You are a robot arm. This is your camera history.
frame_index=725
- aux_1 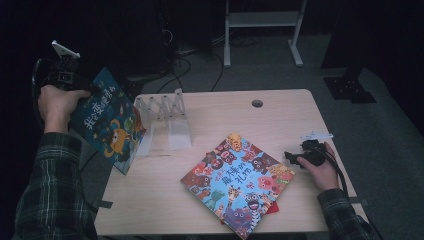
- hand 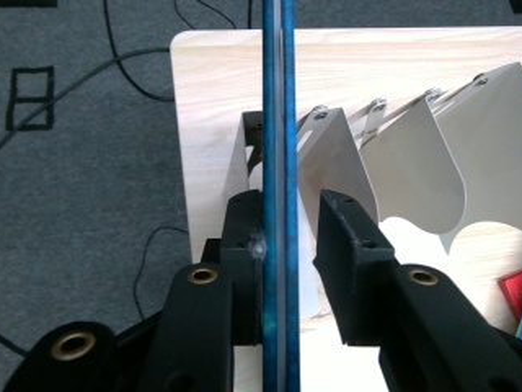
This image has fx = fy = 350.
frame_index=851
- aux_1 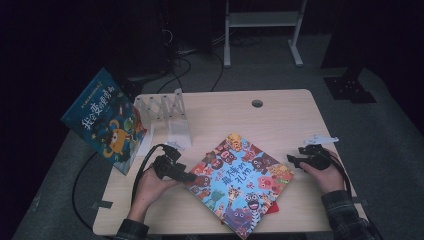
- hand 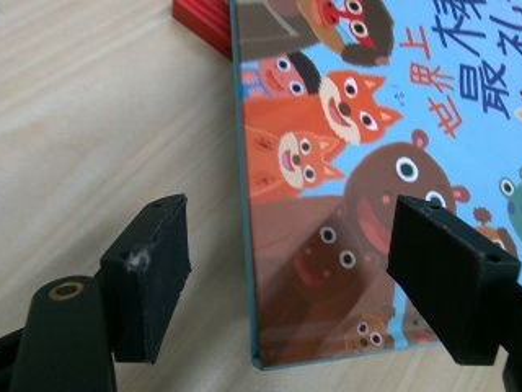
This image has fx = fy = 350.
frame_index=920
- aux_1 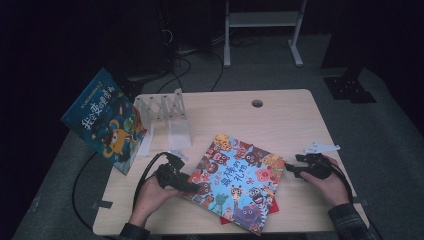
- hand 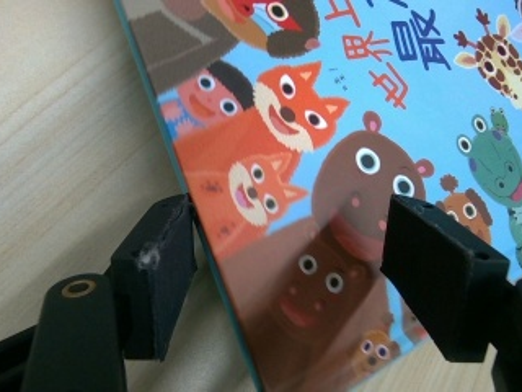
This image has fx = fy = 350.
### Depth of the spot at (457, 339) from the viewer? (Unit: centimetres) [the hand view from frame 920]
Around 7.2 cm.

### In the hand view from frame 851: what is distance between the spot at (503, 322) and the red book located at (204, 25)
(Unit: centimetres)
Estimated: 14.5 cm.

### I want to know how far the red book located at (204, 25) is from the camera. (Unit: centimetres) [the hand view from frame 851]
Approximately 14.9 cm.

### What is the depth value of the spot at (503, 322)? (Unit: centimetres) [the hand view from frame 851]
Maybe 6.8 cm.

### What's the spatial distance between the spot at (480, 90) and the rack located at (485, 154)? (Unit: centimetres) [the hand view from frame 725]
Around 5.7 cm, point to point.

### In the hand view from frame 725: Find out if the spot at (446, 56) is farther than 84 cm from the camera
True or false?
False.

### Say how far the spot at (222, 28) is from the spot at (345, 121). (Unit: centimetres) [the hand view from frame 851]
Roughly 6.9 cm in a straight line.

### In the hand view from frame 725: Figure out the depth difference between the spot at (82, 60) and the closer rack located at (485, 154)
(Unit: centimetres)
Around 75.6 cm deeper.

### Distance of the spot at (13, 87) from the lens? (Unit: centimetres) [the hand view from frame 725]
The spot at (13, 87) sits about 101.2 cm away.

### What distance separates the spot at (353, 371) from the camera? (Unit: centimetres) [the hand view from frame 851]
The spot at (353, 371) sits about 14.0 cm away.

